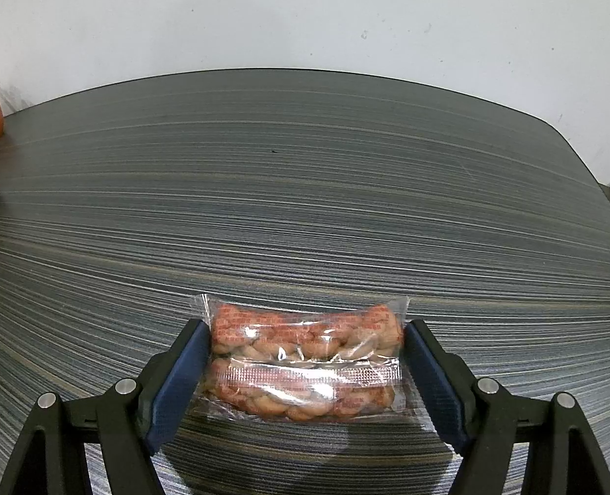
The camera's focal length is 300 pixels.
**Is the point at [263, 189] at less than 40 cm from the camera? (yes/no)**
Yes

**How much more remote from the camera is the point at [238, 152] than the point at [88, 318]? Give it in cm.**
The point at [238, 152] is farther by 8.6 cm.

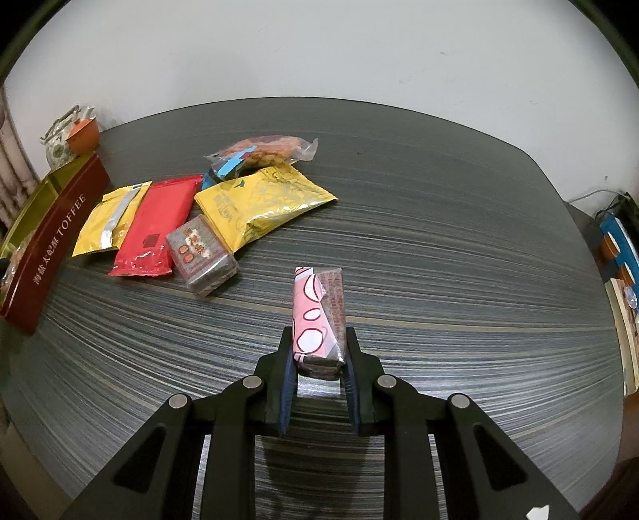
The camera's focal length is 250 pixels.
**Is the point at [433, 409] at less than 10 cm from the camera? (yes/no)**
Yes

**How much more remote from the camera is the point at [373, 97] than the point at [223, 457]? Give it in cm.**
The point at [373, 97] is farther by 29.0 cm.

